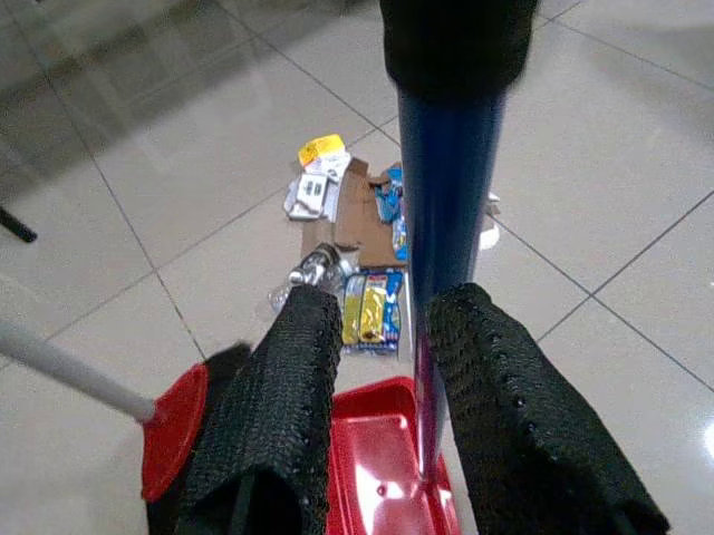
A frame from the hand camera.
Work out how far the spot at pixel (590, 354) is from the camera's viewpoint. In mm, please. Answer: 664 millimetres
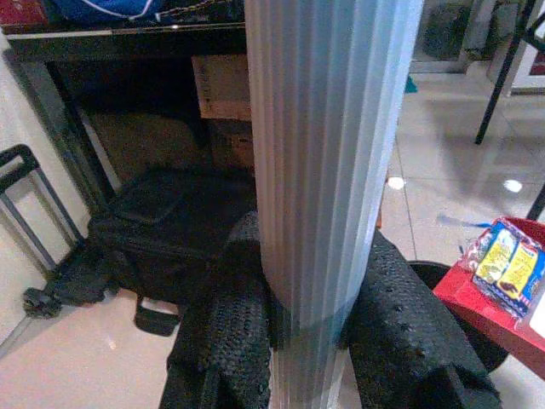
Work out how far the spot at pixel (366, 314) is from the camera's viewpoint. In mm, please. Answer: 66 millimetres
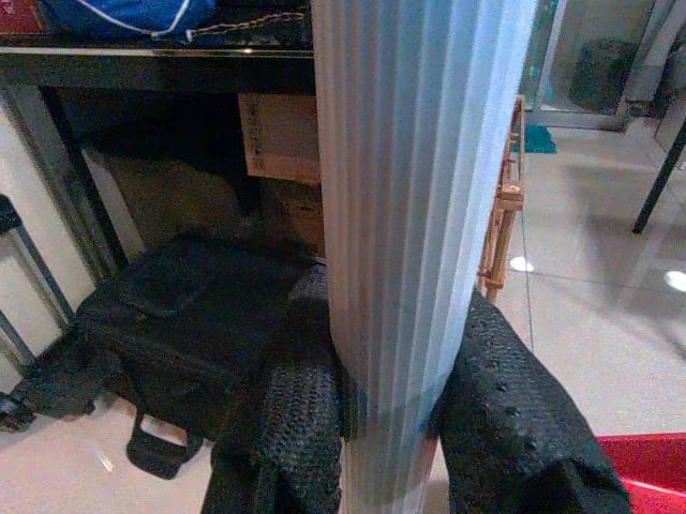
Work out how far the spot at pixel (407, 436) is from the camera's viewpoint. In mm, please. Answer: 76 millimetres
